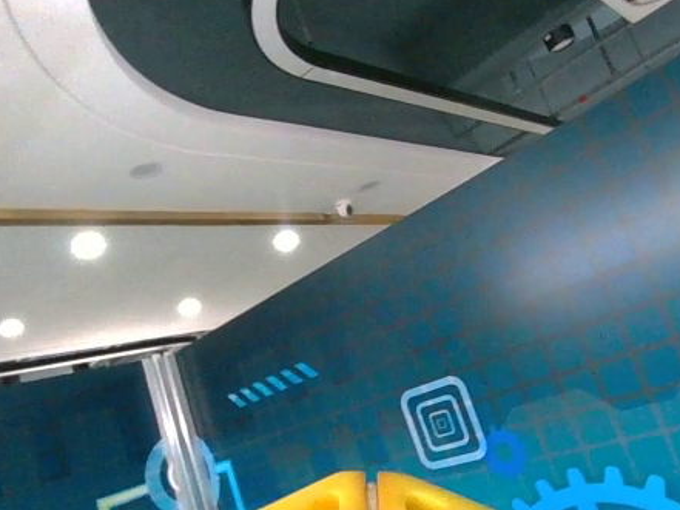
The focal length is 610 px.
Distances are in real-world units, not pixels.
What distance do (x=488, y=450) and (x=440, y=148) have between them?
3067mm

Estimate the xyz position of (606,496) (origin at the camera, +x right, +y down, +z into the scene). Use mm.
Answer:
(241, 218, 523)

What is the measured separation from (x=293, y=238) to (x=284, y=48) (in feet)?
5.719

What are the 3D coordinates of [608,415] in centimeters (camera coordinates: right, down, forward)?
(23.8, 14.2, 51.9)

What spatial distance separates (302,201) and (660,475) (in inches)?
124.47

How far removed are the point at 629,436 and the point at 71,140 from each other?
7.403ft

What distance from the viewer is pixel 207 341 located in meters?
0.927

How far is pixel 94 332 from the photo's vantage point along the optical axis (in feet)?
12.534

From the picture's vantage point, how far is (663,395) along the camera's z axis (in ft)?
1.597

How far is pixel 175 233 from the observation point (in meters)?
3.227

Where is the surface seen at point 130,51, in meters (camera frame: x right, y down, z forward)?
(-0.740, -0.719, 2.191)

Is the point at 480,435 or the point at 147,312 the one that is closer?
the point at 480,435

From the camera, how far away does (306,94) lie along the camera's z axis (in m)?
2.803

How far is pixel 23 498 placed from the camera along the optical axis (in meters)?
0.791

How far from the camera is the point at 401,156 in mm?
3398

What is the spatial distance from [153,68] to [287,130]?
65.1 cm

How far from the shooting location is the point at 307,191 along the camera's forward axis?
11.370 ft

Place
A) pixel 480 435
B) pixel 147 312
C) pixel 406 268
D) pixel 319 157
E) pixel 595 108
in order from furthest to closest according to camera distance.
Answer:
pixel 147 312 > pixel 319 157 > pixel 406 268 > pixel 480 435 > pixel 595 108

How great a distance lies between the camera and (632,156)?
1.628 feet

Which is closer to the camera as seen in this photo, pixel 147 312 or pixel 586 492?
pixel 586 492

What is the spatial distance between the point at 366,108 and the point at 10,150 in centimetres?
165.7

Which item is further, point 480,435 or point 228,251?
point 228,251

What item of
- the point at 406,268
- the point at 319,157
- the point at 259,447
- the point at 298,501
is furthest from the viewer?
the point at 319,157
